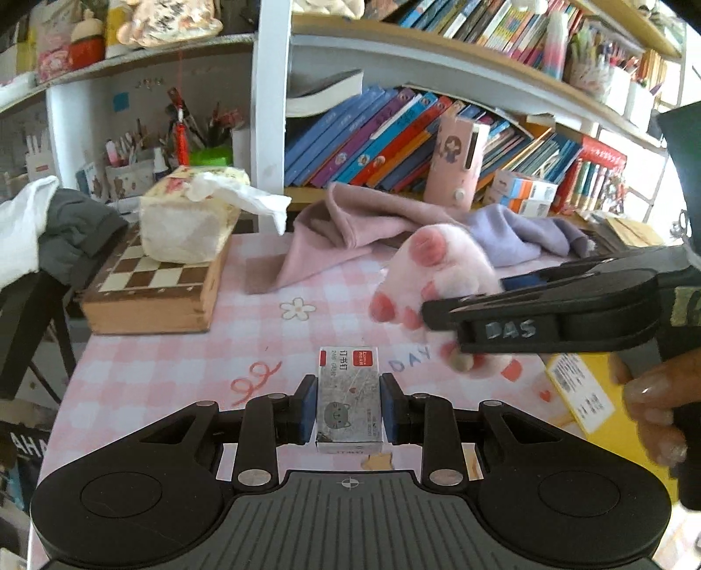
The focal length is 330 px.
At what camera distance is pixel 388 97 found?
0.461m

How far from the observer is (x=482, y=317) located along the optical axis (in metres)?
0.117

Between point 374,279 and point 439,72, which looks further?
point 439,72

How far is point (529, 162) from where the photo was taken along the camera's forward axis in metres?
0.558

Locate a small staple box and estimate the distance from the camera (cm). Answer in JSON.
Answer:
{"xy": [348, 397], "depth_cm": 12.8}

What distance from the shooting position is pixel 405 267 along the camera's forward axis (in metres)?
0.203

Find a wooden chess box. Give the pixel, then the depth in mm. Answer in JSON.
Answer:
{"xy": [158, 285], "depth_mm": 283}

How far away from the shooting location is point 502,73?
1.439 ft

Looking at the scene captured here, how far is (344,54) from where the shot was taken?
532 millimetres

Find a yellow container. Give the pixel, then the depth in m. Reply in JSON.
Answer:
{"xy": [605, 408], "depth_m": 0.224}

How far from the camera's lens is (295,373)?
284mm

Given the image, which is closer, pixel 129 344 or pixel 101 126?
pixel 129 344

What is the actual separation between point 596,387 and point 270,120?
0.488 metres

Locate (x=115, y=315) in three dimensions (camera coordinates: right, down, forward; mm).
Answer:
(-242, 13, 271)

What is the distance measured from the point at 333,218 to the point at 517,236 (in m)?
0.313

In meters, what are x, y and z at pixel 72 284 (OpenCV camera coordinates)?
(-0.399, -0.025, 0.339)

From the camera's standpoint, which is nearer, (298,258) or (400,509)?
(400,509)

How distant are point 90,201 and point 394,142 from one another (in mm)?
509

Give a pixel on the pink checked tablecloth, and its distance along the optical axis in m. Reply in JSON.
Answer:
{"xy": [175, 364], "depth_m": 0.272}

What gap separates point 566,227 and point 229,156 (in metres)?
0.634

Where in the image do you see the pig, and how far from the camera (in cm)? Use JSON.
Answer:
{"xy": [443, 281], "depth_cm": 18.3}

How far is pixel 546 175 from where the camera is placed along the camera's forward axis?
586mm

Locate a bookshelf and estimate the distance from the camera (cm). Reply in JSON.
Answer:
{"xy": [394, 145], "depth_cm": 50.9}
